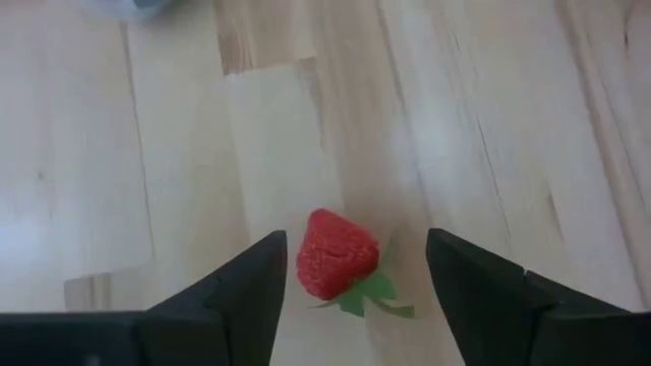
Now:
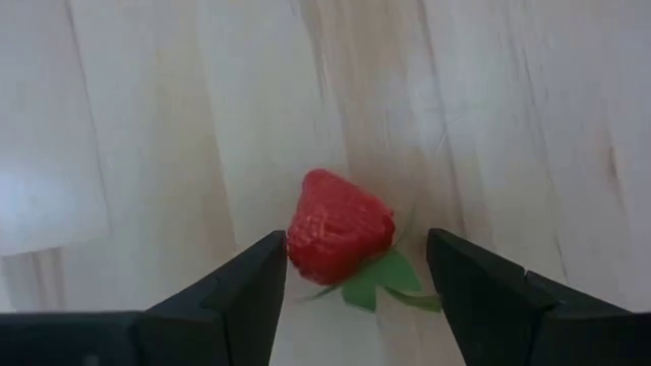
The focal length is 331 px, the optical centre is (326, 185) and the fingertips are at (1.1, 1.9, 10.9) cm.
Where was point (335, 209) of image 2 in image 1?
[333, 239]
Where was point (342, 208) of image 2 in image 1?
[338, 239]
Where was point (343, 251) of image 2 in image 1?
[339, 271]
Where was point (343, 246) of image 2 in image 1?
[339, 267]
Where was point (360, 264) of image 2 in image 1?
[352, 281]
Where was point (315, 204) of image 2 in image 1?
[318, 236]
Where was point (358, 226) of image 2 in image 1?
[350, 252]
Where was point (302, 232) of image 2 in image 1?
[308, 257]
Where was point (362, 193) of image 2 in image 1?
[354, 227]
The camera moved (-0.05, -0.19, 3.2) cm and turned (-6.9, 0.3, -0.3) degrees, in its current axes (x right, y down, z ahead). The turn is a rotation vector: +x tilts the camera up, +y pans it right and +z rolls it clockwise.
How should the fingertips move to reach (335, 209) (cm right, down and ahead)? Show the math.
Same point in image 1: (333, 239)
Lens distortion: small, but there's too little parallax to triangulate reliably
Depth by eye ≈ 9.8 cm
Right of the camera = (x − centre x) × depth / focal length = (335 − 326) × 9.8 / 331 = 0.3 cm
Down from the camera = (y − centre y) × depth / focal length = (209 − 185) × 9.8 / 331 = 0.7 cm
From the fingertips = (right, down, depth) − fingertips = (0.3, 0.7, 9.8) − (1.1, 1.9, 10.9) = (-0.8, -1.2, -1.1) cm
Between the fingers? maybe
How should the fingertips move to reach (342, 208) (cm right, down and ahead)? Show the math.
Same point in image 1: (338, 239)
Lens distortion: small
Without the rotation = (338, 239) rotated by (6.9, -0.3, 0.3) degrees = (336, 199)
Shift in y = 199 − 208 = -9 px, too small to triangulate
Depth by eye ≈ 9.8 cm
Right of the camera = (x − centre x) × depth / focal length = (342 − 326) × 9.8 / 331 = 0.5 cm
Down from the camera = (y − centre y) × depth / focal length = (208 − 185) × 9.8 / 331 = 0.7 cm
From the fingertips = (right, down, depth) − fingertips = (0.5, 0.7, 9.8) − (1.1, 1.9, 10.9) = (-0.6, -1.2, -1.1) cm
Between the fingers? maybe
